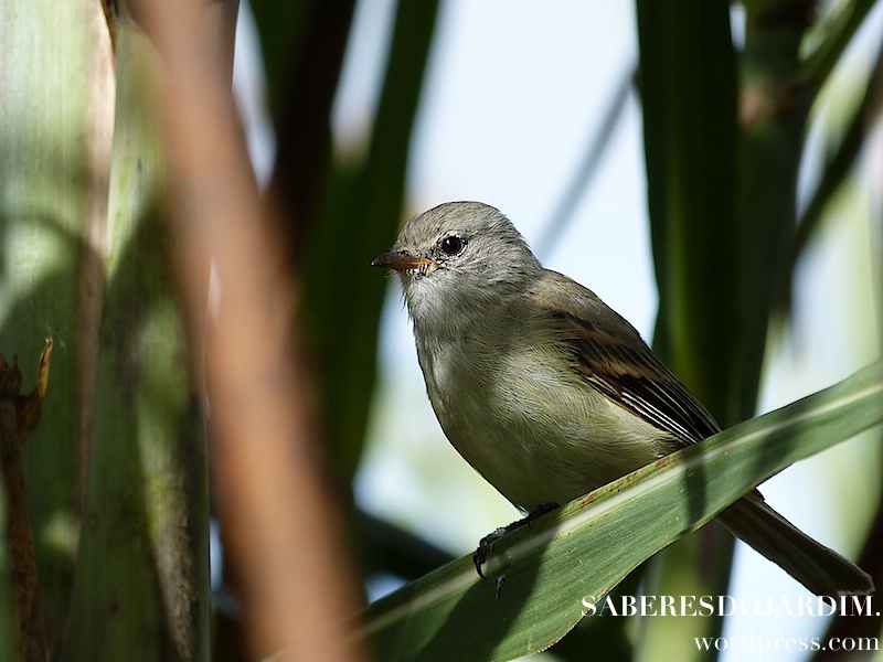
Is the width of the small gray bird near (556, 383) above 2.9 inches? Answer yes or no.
no
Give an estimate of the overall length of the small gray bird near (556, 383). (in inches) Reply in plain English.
End to end, the small gray bird near (556, 383) spans about 4.3 inches.
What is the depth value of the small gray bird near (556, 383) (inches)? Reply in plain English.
The small gray bird near (556, 383) sits 11.6 inches from the camera.
